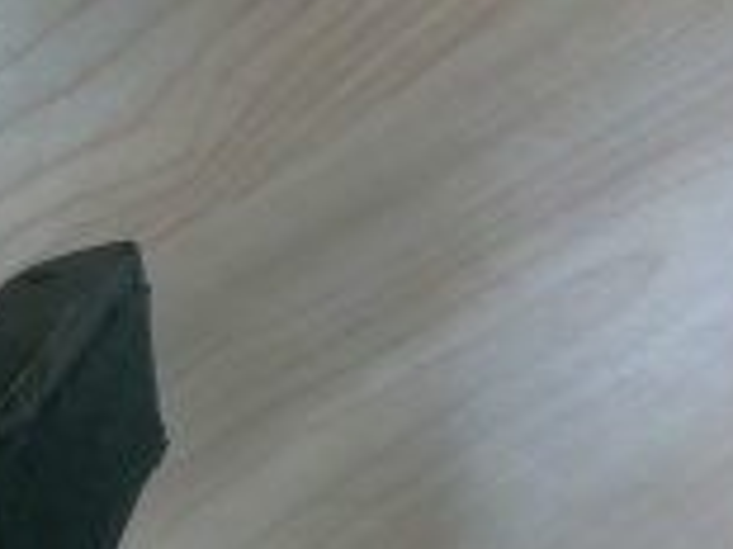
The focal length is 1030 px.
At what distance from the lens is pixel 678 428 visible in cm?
17.7

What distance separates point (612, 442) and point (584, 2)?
0.247 ft

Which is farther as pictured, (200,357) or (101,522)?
(200,357)

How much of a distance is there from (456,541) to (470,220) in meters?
0.06

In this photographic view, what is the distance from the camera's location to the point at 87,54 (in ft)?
0.55

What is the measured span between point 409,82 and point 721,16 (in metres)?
0.06

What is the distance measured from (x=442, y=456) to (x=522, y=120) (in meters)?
0.06

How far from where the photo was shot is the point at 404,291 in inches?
6.82

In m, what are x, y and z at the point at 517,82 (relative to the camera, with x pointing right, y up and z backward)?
(0.026, 0.032, -0.173)

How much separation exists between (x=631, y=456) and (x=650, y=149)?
54mm

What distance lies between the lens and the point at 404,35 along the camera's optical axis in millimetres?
171

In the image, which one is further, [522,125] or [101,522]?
[522,125]

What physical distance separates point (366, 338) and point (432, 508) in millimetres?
32

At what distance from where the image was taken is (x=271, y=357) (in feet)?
0.57

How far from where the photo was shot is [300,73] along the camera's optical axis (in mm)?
171

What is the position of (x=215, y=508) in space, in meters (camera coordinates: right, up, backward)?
(-0.025, -0.040, -0.173)

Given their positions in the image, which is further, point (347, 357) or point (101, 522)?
point (347, 357)

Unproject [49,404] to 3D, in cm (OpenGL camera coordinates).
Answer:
(-2.6, -1.1, -8.5)

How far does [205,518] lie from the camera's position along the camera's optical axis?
173 mm

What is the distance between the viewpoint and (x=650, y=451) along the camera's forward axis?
17.7cm

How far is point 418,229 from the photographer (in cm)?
17.3
